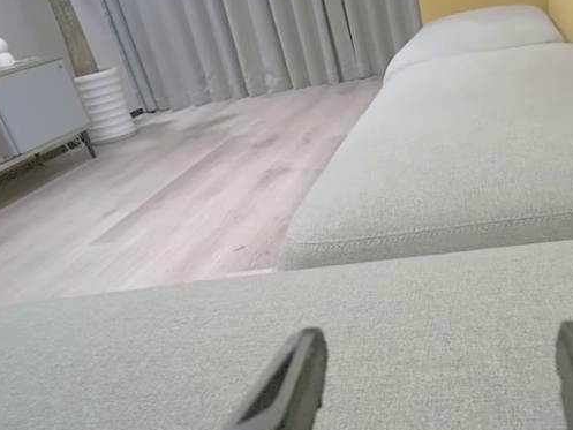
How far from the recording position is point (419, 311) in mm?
389

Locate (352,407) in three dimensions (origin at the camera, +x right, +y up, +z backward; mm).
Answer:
(35, -108, -313)

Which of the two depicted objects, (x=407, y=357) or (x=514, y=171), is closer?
(x=407, y=357)

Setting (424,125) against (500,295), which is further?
(424,125)

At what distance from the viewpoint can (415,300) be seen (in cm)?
40.9

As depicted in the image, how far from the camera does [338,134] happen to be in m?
2.594

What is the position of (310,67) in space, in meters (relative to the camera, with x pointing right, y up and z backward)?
(0.175, 0.946, -3.938)

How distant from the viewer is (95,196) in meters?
2.575

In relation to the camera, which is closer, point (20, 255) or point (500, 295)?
point (500, 295)

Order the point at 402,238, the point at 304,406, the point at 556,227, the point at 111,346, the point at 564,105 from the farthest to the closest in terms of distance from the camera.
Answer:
1. the point at 564,105
2. the point at 402,238
3. the point at 556,227
4. the point at 111,346
5. the point at 304,406

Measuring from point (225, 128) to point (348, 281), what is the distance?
2.876 metres

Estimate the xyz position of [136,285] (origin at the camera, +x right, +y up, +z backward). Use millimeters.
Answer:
(-378, -189, -1605)

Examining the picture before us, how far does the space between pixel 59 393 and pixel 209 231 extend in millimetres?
1413

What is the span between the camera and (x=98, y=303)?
595mm

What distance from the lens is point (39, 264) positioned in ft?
6.469

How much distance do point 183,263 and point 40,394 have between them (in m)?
1.229

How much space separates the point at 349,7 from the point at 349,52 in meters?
0.260

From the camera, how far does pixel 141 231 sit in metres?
2.004

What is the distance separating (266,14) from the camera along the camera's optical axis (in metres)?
3.896

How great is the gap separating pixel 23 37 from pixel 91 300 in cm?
318.3

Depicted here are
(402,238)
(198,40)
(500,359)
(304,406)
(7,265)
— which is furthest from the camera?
(198,40)

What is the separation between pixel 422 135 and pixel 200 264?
0.899 metres

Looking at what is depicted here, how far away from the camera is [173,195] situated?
2.307 meters
